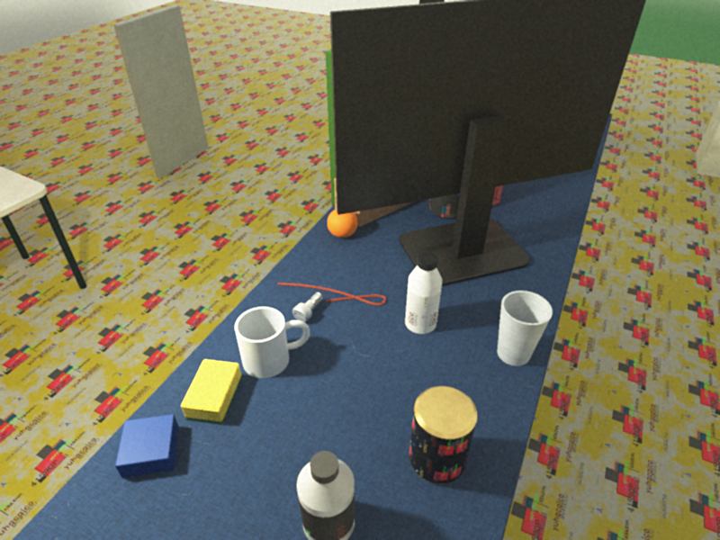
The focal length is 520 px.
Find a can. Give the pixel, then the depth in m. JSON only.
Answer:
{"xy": [442, 434], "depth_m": 0.587}

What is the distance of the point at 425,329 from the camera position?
0.85m

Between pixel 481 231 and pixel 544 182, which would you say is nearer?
pixel 481 231

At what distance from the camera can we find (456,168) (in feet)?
2.93

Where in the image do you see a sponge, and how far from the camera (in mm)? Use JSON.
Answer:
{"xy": [211, 391], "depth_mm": 724}

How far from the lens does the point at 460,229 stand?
3.130 ft

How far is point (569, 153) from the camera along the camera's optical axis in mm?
953

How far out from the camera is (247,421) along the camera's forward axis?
28.57 inches

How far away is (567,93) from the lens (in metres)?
0.87

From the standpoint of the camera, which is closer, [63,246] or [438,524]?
[438,524]

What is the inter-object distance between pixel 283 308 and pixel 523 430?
0.43m

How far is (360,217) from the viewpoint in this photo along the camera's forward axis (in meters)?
1.08

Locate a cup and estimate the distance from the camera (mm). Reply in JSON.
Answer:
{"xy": [519, 333], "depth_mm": 748}

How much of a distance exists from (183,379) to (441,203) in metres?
0.62

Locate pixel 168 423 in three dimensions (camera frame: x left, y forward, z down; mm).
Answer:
(255, 689, 205)

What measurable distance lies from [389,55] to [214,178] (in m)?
2.20

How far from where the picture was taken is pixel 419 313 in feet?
2.71

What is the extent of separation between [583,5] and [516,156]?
0.811ft

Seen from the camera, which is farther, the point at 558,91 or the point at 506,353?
the point at 558,91

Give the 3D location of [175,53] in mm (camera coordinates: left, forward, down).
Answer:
(930, 2611, -1094)
